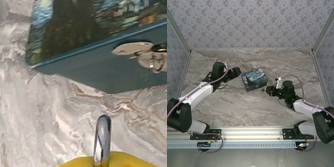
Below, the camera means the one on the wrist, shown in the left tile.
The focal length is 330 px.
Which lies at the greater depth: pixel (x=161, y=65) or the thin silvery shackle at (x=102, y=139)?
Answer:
Pixel (x=161, y=65).
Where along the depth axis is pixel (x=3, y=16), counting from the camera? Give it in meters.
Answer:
Around 0.465 meters.
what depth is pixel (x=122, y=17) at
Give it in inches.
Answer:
Around 6.3 inches.
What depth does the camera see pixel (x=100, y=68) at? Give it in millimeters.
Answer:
Around 202 millimeters.
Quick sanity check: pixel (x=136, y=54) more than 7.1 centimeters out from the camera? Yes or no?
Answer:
Yes.
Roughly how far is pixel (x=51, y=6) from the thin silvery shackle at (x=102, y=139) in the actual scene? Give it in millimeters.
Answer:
Around 145 millimeters.
